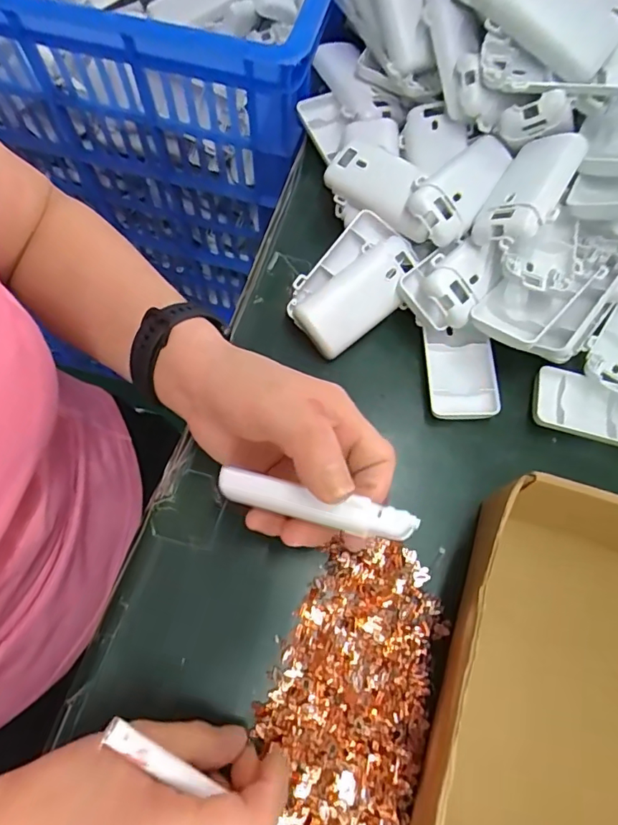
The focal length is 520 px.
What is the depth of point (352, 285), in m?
0.347
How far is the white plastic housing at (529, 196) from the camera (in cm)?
32.7
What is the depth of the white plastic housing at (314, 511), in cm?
24.0
